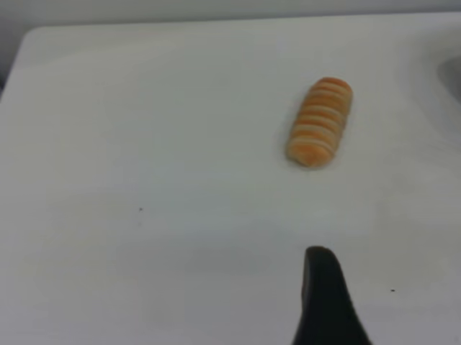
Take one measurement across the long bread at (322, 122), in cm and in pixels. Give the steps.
Real size: about 6.4 cm
Edges: (296, 114), (344, 130)
Apparent size = sqrt((344 - 296)^2 + (130 - 114)^2) = 51 px
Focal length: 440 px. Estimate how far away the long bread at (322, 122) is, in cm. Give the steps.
Distance from the camera = focal length * real size / apparent size = 440 * 6.4 / 51 = 55.2 cm
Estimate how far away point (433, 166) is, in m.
0.571
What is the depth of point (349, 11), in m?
0.749
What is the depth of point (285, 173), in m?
0.564
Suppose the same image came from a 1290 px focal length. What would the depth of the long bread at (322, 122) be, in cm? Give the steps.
Distance from the camera = focal length * real size / apparent size = 1290 * 6.4 / 51 = 161.9 cm
